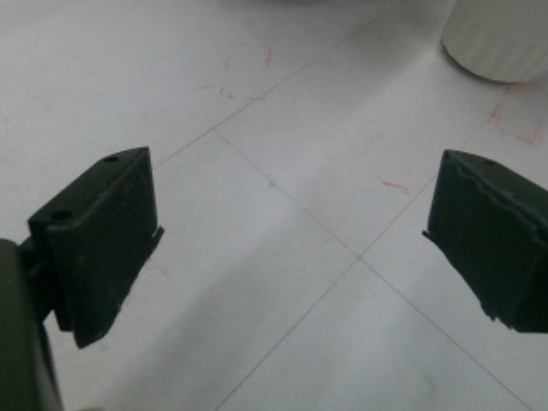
The range from the camera to the cup at [519, 40] is 7.2 in.
The segment joining the cup at [519, 40] and point [334, 137] has a length of 4.0 in.
In the depth comparison of point [542, 119] and point [324, 372], the closer one is point [324, 372].
The picture puts point [127, 172] at a depth of 3.4 in.
